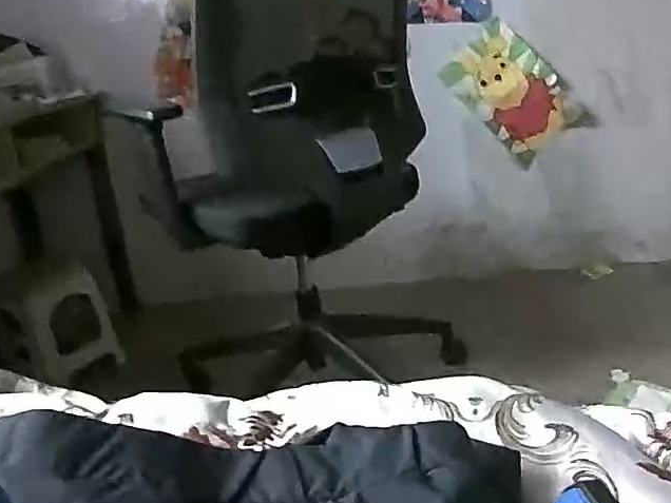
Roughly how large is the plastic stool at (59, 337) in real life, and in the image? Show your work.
Actual size ~ 32.0 cm
Opposite edges: (32, 265), (74, 377)
Size in pixels = sqrt((74 - 32)**2 + (377 - 265)**2) = 120 px
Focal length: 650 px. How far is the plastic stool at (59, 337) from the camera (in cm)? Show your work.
Depth = focal length * actual size / size in pixels = 650 * 32.0 / 120 = 173.3 cm
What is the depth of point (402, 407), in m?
0.50
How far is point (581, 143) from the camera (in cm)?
176.7
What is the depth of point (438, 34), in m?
1.71
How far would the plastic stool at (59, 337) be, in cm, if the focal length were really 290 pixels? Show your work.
Depth = focal length * actual size / size in pixels = 290 * 32.0 / 120 = 77.3 cm
